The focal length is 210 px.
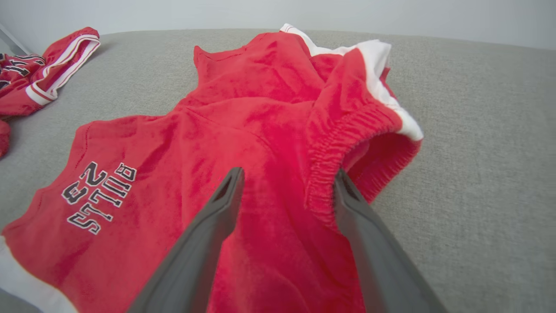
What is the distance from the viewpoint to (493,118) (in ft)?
0.522

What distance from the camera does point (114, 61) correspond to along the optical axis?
11.58 inches

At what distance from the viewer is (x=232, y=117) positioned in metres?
0.169

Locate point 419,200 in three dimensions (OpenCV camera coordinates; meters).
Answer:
(0.087, 0.028, 0.130)

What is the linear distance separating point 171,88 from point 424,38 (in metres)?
0.291

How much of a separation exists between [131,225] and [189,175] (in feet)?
0.168

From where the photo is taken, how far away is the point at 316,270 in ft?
0.370

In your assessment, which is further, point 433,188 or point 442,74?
point 442,74

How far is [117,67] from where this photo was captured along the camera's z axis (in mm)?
281

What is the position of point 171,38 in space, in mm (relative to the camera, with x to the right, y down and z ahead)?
(-163, -179, 321)

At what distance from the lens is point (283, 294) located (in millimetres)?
107

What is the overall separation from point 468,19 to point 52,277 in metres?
0.571

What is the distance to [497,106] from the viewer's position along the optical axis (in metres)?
0.166

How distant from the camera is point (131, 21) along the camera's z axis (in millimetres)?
534

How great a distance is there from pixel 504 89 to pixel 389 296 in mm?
227

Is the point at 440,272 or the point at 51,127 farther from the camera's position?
the point at 51,127

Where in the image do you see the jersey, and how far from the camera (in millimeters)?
(44, 65), 296 millimeters

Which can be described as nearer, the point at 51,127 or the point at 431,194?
the point at 431,194
